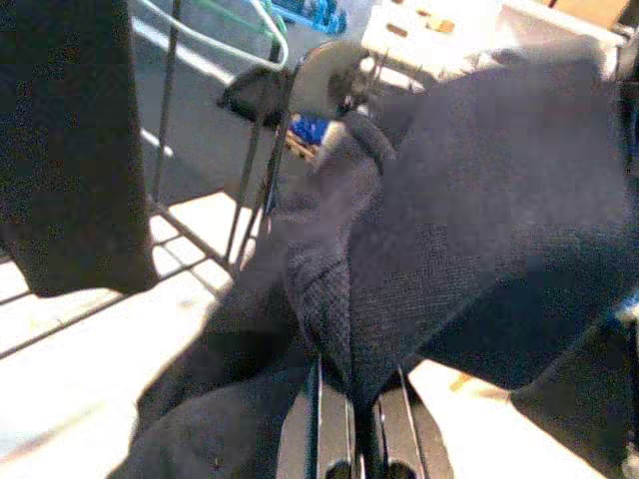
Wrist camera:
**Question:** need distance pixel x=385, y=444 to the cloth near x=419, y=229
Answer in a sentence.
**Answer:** The real-world distance between pixel x=385, y=444 and the cloth near x=419, y=229 is approximately 0.044 m.

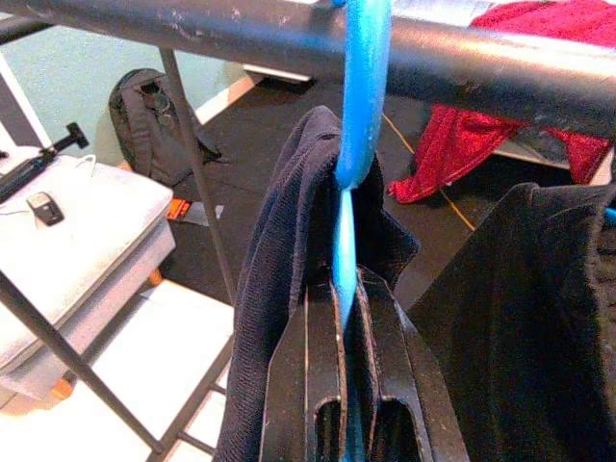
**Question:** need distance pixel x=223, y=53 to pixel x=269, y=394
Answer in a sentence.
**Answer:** The real-world distance between pixel x=223, y=53 and pixel x=269, y=394 is approximately 0.131 m.

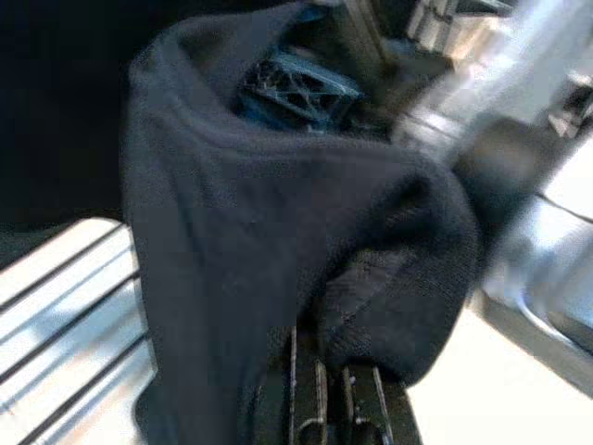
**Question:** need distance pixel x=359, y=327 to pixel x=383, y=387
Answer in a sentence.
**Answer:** The real-world distance between pixel x=359, y=327 and pixel x=383, y=387 is approximately 0.011 m.

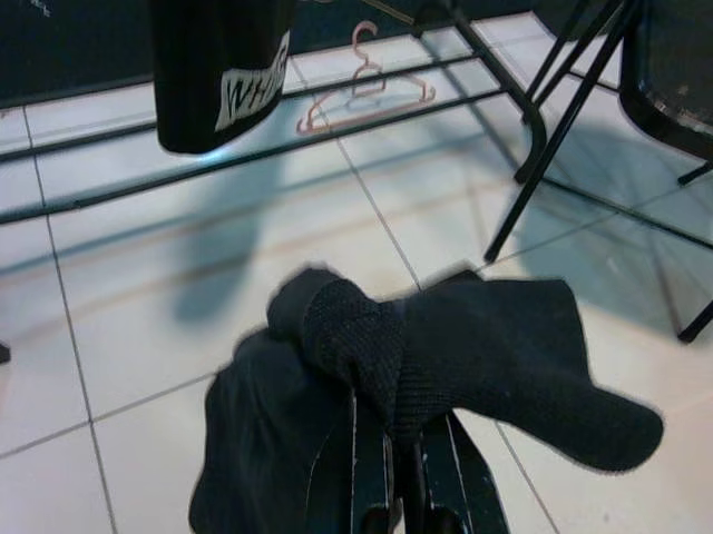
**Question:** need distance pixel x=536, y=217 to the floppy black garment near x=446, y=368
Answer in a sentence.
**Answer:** The real-world distance between pixel x=536, y=217 and the floppy black garment near x=446, y=368 is approximately 0.955 m.

